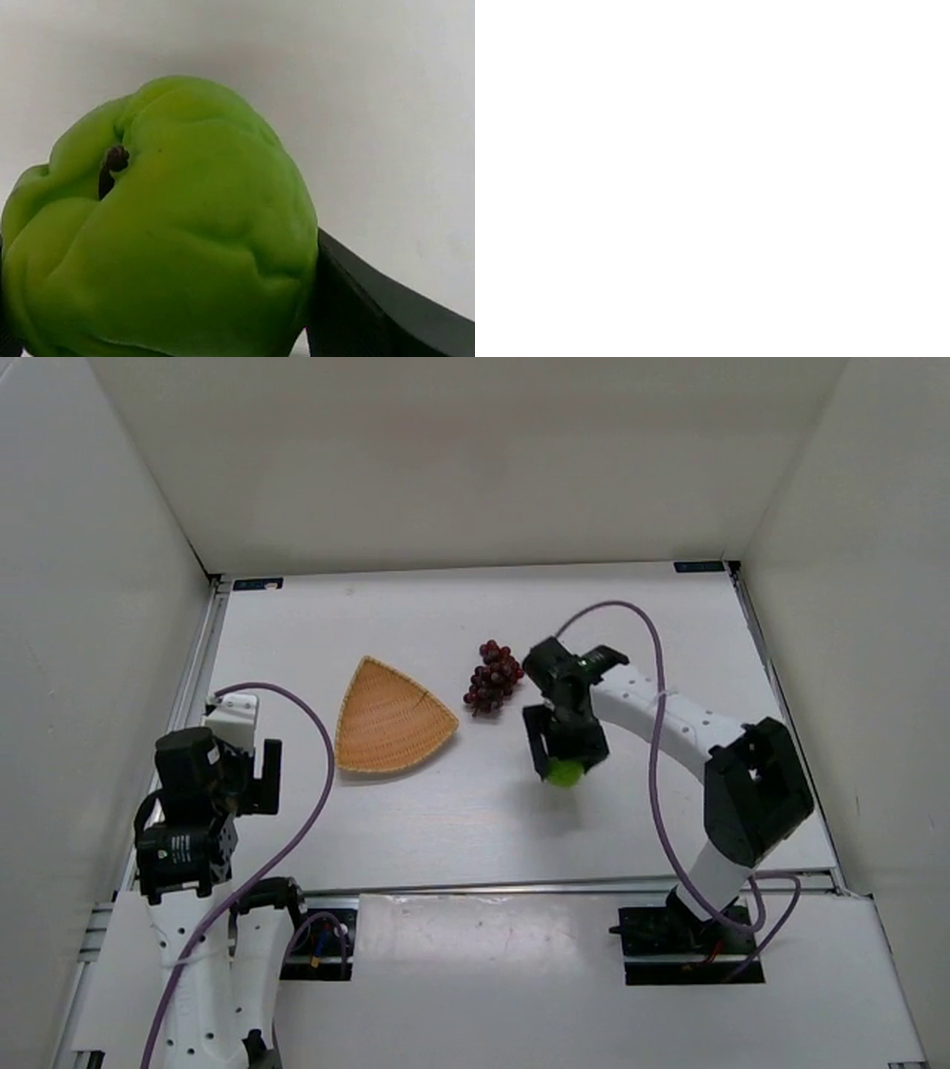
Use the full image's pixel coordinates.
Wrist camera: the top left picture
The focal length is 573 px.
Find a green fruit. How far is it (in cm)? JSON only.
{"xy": [160, 239], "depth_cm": 9.8}
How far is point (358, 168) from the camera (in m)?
0.260
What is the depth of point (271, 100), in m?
0.241
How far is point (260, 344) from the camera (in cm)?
10.6
